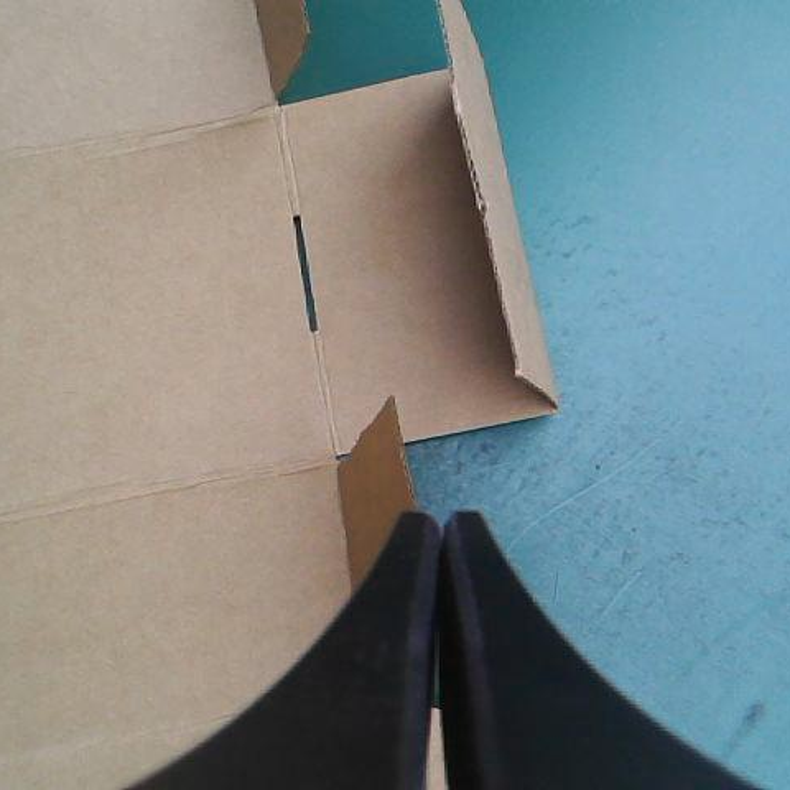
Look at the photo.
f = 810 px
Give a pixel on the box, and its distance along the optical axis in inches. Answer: (104, 280), 15.5 inches
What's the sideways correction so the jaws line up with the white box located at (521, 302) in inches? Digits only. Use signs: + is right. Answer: not in this picture
